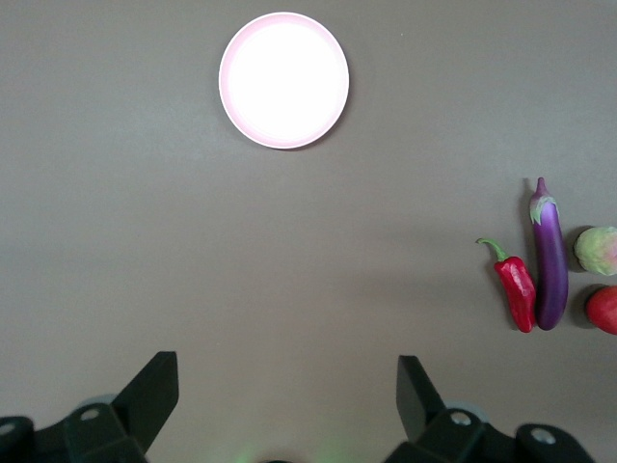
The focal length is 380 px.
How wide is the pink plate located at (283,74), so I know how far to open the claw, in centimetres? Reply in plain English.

The physical width of the pink plate located at (283,74) comes out to 19.7 centimetres.

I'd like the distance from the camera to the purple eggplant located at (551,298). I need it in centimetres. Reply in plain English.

Seen from the camera, the purple eggplant located at (551,298) lies at a depth of 59.6 centimetres.

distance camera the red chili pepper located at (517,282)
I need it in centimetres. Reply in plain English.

The red chili pepper located at (517,282) appears at a camera distance of 59.2 centimetres.

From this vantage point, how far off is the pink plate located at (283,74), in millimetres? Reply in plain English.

In this image, the depth of the pink plate located at (283,74) is roughly 580 millimetres.

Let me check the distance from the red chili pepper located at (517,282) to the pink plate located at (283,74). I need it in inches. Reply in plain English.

The 3D distance between the red chili pepper located at (517,282) and the pink plate located at (283,74) comes to 19.4 inches.

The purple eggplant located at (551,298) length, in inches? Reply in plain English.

The longest visible dimension of the purple eggplant located at (551,298) is 9.1 inches.

